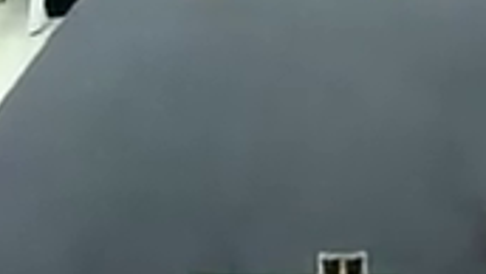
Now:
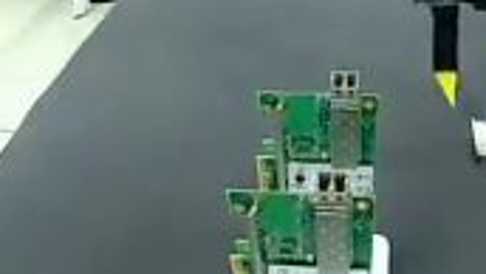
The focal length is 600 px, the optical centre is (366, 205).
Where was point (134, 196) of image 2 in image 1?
out of view
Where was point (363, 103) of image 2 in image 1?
out of view
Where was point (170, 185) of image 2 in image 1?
out of view
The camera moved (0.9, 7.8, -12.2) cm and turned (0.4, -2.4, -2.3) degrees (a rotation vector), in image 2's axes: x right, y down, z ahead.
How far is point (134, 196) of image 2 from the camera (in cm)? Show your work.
Match in image 1: out of view, so can't triangulate
Depth ≈ 46.3 cm
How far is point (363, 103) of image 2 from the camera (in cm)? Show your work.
Match in image 1: out of view, so can't triangulate
Depth ≈ 30.0 cm
